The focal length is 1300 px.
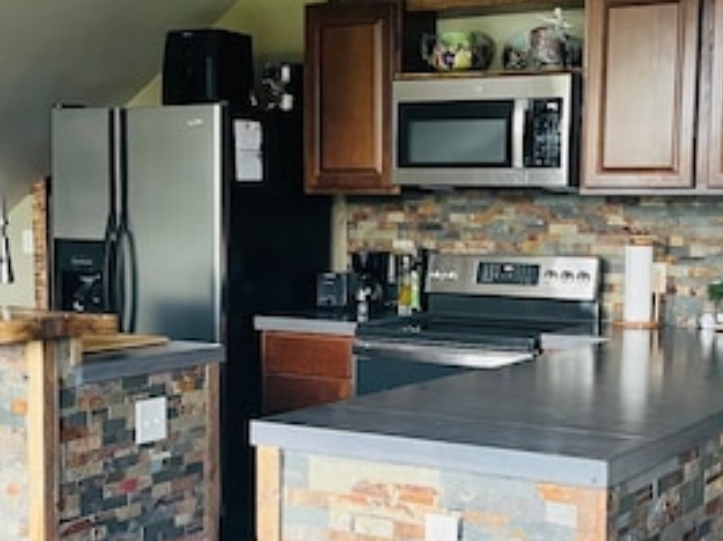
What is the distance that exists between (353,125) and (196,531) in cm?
185

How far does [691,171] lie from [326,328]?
1450mm

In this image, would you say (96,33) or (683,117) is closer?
(683,117)

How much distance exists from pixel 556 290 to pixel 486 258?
0.33 metres

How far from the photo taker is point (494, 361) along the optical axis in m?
4.49

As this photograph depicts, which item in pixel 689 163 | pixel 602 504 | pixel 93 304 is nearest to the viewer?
pixel 602 504

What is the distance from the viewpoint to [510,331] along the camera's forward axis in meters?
4.77

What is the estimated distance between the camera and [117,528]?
3.58 meters

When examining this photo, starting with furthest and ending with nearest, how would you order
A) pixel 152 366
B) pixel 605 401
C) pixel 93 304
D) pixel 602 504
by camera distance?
1. pixel 93 304
2. pixel 152 366
3. pixel 605 401
4. pixel 602 504

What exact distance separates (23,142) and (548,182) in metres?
2.46

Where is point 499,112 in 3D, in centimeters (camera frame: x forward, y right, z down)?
(473, 50, -57)

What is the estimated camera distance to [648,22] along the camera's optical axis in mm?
4444

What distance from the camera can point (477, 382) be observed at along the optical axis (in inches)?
124

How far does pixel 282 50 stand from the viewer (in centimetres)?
556

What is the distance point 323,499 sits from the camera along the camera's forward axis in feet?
8.16

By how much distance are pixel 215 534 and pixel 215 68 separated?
202 centimetres

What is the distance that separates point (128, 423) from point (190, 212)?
1.49 m

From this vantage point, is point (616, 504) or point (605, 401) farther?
point (605, 401)

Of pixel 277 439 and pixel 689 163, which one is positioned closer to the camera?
pixel 277 439

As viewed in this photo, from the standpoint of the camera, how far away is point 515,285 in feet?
16.6

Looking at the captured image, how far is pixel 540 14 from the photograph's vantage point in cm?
496

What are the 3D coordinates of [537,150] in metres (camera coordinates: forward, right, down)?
(4.65, 0.63, -0.42)

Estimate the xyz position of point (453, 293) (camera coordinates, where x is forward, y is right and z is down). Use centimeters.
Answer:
(521, 37, 9)
